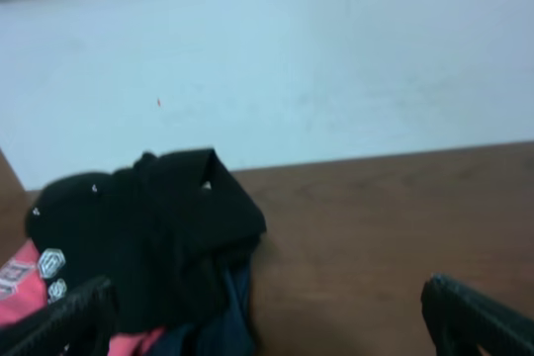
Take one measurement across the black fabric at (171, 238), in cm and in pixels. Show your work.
Real span ≈ 19.6 cm
Edges: (57, 274), (259, 211)
Span in the image = √((259 - 57)² + (274 - 211)²) = 212 px
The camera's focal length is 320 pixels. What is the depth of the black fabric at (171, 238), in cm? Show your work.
Distance from the camera = focal length · real span / span in the image = 320 · 19.6 / 212 = 29.6 cm
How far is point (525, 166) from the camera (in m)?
0.603
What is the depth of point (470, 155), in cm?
65.0
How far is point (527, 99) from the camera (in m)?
0.623
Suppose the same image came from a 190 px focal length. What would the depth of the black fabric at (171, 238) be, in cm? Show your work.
Distance from the camera = focal length · real span / span in the image = 190 · 19.6 / 212 = 17.6 cm
